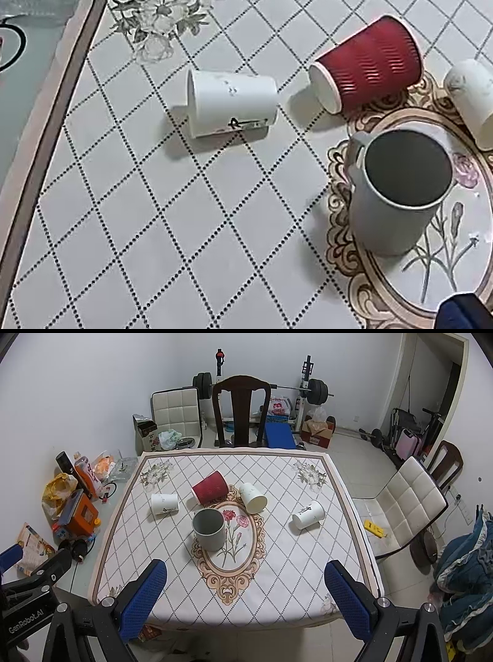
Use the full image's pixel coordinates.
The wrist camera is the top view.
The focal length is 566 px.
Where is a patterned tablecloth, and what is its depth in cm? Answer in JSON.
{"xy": [195, 290], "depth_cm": 51.0}
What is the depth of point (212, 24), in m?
0.73
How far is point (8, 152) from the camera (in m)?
0.63
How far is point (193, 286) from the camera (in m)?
0.51
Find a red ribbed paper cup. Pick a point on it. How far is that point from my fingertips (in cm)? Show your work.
Where the fingertips would meet: pixel (197, 278), depth ≈ 13.1 cm
Red ribbed paper cup: pixel (365, 64), depth ≈ 58.2 cm
Forward = object depth - fingertip depth = 58.2 - 13.1 = 45.1 cm
Right of the fingertips ≈ 17.8 cm
Down from the fingertips ≈ -10.5 cm
Straight-line distance = √(forward² + right² + down²) = √(45.1² + 17.8² + (-10.5)²) = 49.6 cm
